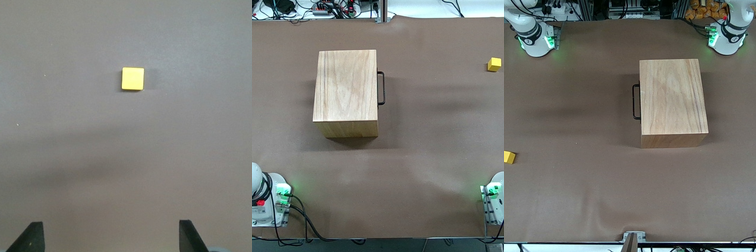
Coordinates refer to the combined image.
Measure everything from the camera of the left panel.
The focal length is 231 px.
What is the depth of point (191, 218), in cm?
66.4
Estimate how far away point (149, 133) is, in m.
0.61
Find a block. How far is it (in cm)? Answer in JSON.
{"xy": [133, 79], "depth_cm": 54.3}
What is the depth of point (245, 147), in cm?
61.7
